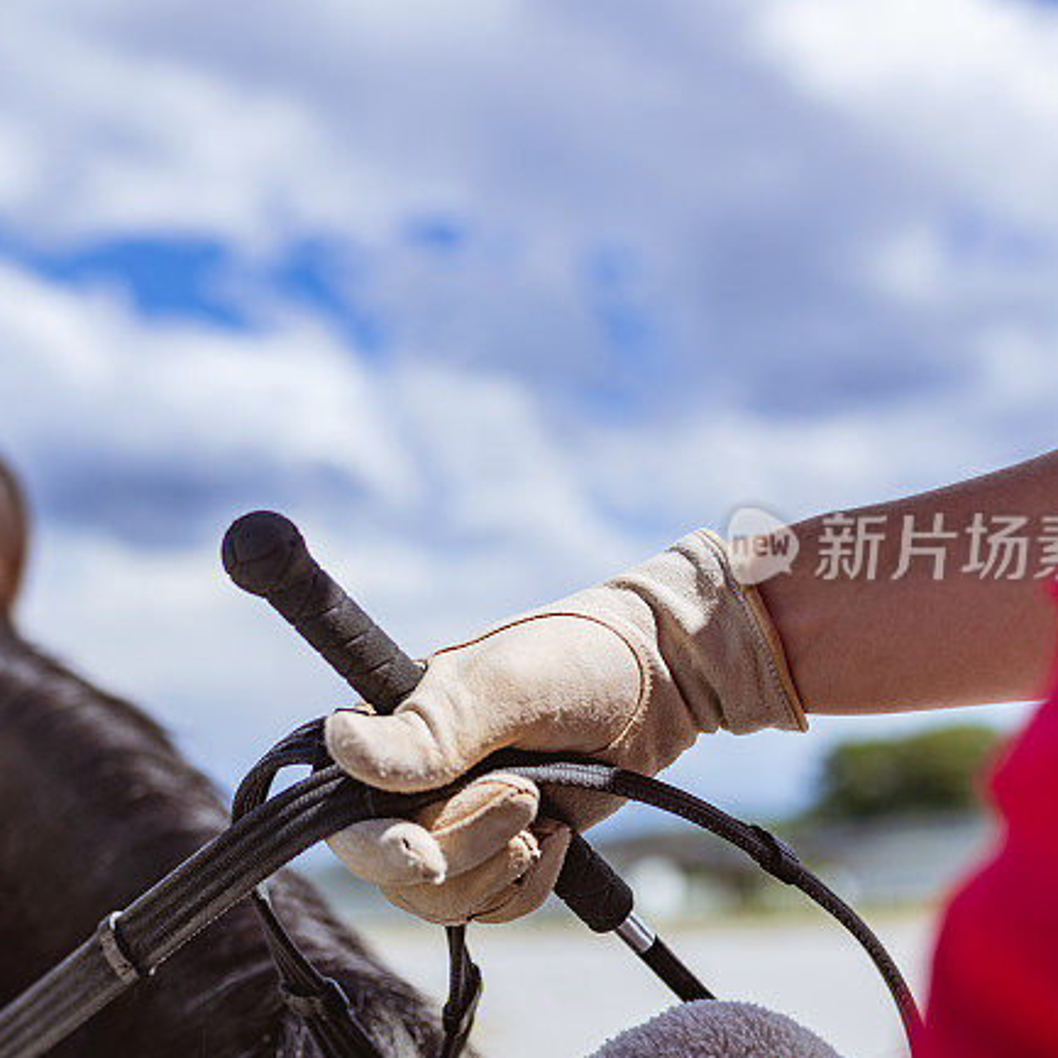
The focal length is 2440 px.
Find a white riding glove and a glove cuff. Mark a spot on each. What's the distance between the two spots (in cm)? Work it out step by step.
White riding glove: at (555, 702), depth ≈ 82.2 cm
Glove cuff: at (695, 646), depth ≈ 86.5 cm
Gap across the image ≈ 5.7 cm
Depth gap = 86.5 - 82.2 = 4.3 cm
Total distance = sqrt(gap across the image^2 + depth gap^2) = sqrt(5.7^2 + 4.3^2) = 7.1 cm
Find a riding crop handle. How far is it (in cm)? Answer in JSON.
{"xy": [389, 682], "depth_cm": 80.3}
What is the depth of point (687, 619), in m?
0.865
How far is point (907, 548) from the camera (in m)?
0.845
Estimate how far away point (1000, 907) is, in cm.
54.5
